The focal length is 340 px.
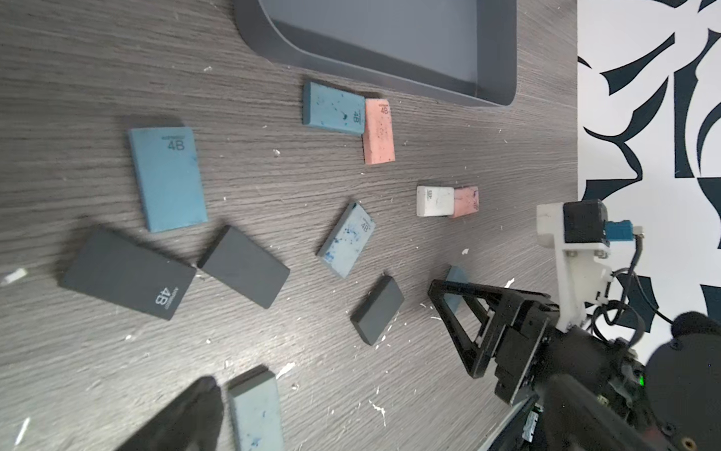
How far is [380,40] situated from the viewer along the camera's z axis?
25.2 centimetres

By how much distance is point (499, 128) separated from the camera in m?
0.392

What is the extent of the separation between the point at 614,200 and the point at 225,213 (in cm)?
70.7

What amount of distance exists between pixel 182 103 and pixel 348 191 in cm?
11.5

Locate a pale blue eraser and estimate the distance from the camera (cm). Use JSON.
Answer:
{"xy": [256, 418], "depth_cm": 19.8}

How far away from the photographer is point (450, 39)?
31.1cm

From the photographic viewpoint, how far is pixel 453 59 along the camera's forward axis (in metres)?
0.316

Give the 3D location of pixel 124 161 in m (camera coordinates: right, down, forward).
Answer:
(-0.106, -0.028, 0.156)

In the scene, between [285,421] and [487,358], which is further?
[487,358]

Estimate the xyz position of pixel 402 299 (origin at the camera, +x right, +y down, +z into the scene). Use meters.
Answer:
(0.035, 0.055, 0.276)

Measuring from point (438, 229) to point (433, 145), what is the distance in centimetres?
7.4

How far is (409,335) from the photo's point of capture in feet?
0.980

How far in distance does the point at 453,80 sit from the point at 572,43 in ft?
1.342

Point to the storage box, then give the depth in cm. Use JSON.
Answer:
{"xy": [371, 10], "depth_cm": 24.3}

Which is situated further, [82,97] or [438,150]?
[438,150]

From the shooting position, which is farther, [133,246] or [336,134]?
[336,134]

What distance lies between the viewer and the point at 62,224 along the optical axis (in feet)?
0.474

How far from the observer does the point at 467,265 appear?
14.06 inches

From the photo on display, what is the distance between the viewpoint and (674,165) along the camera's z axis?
54.7cm
